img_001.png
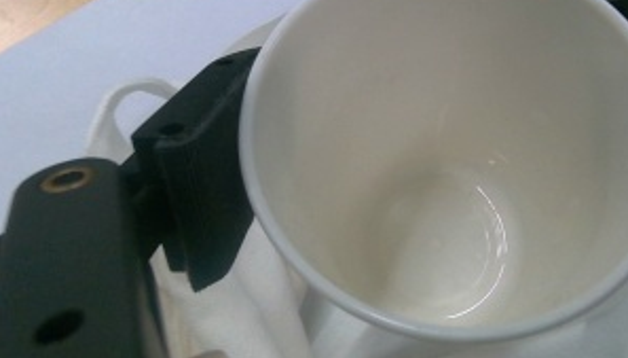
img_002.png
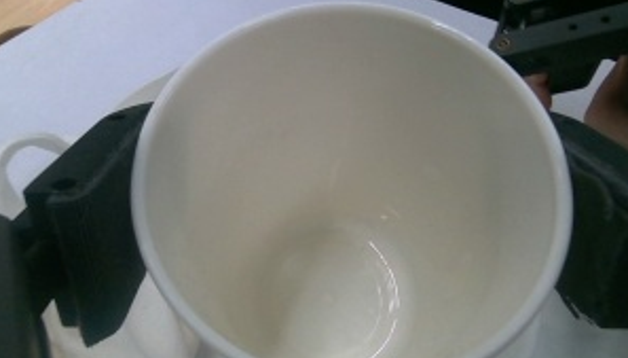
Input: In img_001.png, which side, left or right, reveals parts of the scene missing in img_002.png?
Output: left
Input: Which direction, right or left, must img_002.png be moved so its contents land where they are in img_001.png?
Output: right
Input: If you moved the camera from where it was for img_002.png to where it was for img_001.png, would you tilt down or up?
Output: down
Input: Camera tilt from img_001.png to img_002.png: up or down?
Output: up
